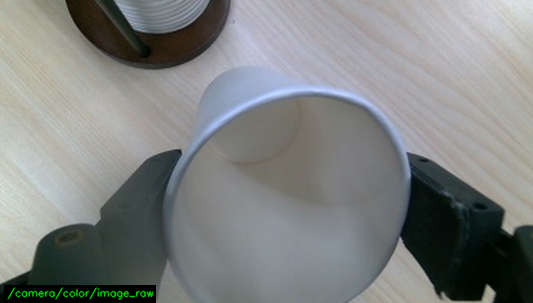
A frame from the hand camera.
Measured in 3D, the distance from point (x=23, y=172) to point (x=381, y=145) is 21.9 cm.
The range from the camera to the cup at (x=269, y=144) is 16.0 cm.
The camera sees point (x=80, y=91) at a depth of 20.0 cm.
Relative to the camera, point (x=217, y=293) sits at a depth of 8.2 cm.
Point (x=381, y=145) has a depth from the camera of 8.5 cm.
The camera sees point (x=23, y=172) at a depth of 19.4 cm.
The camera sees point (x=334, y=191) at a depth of 11.1 cm.
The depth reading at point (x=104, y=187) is 20.0 cm.
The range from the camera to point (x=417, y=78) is 23.1 cm.
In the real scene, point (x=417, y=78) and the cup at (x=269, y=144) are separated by 14.0 cm, point to point.
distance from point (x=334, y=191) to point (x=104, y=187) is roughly 15.9 cm
